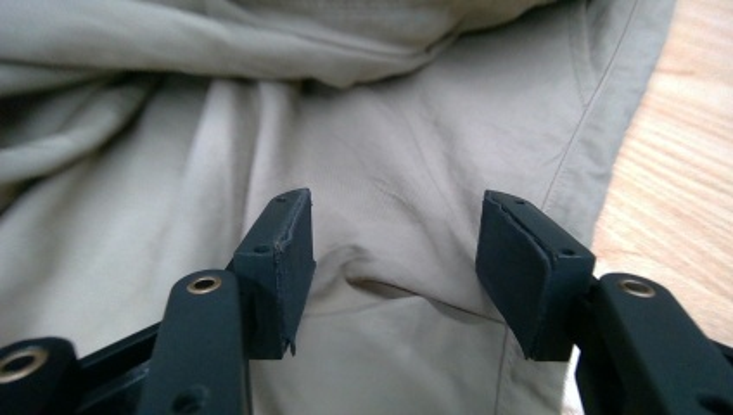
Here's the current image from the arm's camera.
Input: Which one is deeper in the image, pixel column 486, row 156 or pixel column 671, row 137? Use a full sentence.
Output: From the camera's viewpoint, the farther of pixel column 671, row 137 and pixel column 486, row 156 is pixel column 671, row 137.
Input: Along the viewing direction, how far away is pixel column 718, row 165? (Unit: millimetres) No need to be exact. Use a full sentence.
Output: The z-distance from the camera to pixel column 718, row 165 is 133 millimeters.
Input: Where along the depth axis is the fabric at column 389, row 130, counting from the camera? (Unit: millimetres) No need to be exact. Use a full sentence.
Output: The z-distance from the camera to the fabric at column 389, row 130 is 127 millimeters.
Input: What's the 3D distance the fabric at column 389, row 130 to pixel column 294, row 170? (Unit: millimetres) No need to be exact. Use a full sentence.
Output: The Euclidean distance from the fabric at column 389, row 130 to pixel column 294, row 170 measures 35 millimeters.
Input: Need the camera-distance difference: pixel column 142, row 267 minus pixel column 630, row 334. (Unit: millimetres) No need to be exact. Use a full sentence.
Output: Relative to pixel column 630, row 334, pixel column 142, row 267 is further back by 46 millimeters.
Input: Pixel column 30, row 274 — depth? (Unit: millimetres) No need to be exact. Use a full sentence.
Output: The depth of pixel column 30, row 274 is 100 millimeters.
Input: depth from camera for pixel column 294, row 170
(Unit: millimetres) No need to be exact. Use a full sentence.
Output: Measured from the camera, pixel column 294, row 170 is 120 millimeters away.
